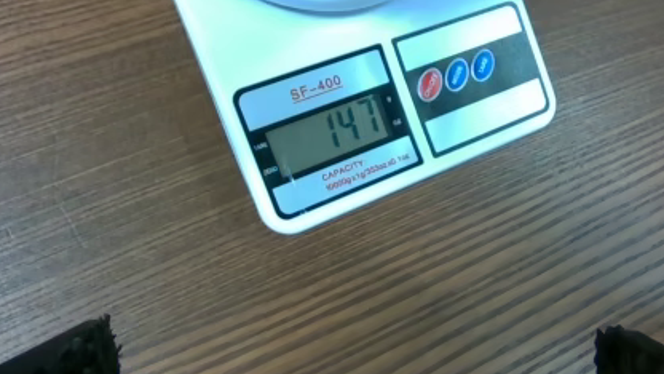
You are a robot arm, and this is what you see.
The surface at (x=570, y=95) is less than 11 cm from camera, true? True or false?

false

Could you check if the point at (x=19, y=168) is closer to the camera than 40 cm? True or false?

true

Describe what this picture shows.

A white digital scale with a lit-free grey display and three round buttons sits on a brown wood-grain surface, with dark gripper tips visible in the bottom corners.

Please identify which of the white digital scale at (x=217, y=47) and the surface at (x=591, y=318) is nearest the camera.

the white digital scale at (x=217, y=47)

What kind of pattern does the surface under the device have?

It has a streaky wood-grain pattern in light and dark brown.

